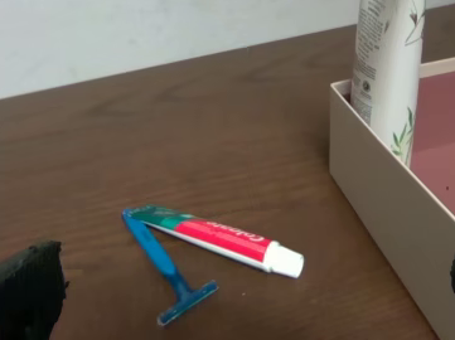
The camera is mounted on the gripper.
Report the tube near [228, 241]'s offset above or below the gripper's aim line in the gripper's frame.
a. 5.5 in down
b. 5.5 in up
a

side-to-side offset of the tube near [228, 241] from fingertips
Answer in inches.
0.6 in left.

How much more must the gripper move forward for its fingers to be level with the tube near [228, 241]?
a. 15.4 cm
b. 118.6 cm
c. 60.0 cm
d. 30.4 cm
a

